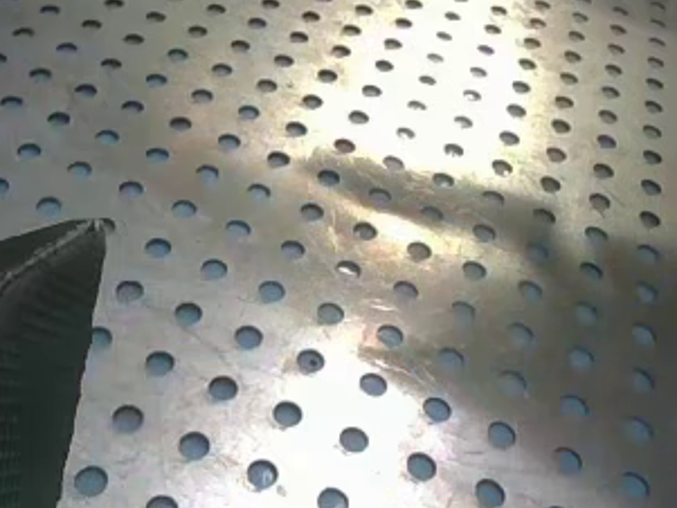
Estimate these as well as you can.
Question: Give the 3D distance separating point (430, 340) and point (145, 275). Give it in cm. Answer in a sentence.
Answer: The vector from point (430, 340) to point (145, 275) has a length of 7.3 centimetres.

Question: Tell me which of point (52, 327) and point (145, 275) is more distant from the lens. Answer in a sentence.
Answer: Between point (52, 327) and point (145, 275), the more distant from the lens is point (145, 275).

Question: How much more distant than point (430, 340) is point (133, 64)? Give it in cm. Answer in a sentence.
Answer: How much farther point (133, 64) is than point (430, 340) from the camera: 5.3 centimetres.

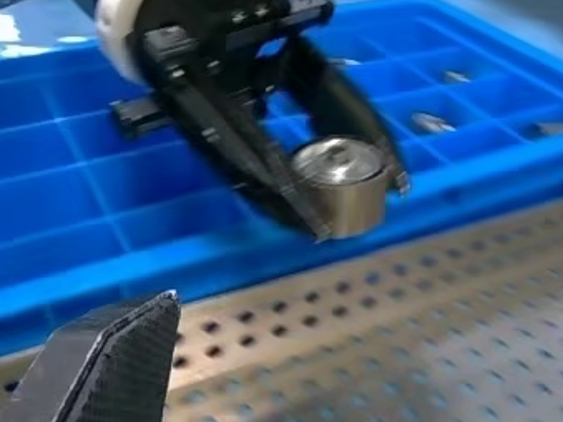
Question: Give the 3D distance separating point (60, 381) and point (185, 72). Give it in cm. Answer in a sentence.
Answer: The vector from point (60, 381) to point (185, 72) has a length of 17.2 centimetres.

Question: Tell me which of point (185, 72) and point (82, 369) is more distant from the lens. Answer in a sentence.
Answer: Between point (185, 72) and point (82, 369), the more distant from the lens is point (185, 72).

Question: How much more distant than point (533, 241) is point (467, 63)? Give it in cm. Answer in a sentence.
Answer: How much farther point (467, 63) is than point (533, 241) from the camera: 13.3 centimetres.

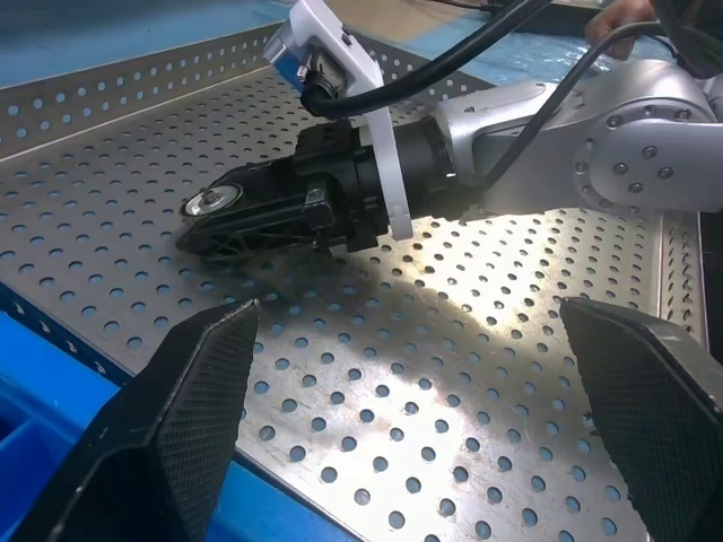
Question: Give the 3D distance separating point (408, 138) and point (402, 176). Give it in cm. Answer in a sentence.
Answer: The vector from point (408, 138) to point (402, 176) has a length of 1.9 centimetres.

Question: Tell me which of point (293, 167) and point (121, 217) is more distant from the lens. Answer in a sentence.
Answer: Between point (293, 167) and point (121, 217), the more distant from the lens is point (121, 217).

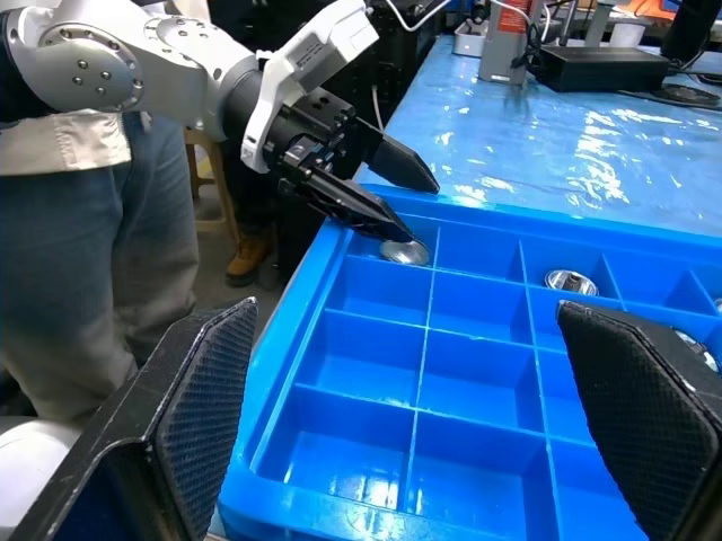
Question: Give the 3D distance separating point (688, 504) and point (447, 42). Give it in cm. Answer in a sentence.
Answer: The vector from point (688, 504) to point (447, 42) has a length of 111.9 centimetres.

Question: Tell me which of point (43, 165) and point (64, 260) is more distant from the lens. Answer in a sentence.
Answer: Between point (43, 165) and point (64, 260), the more distant from the lens is point (64, 260).

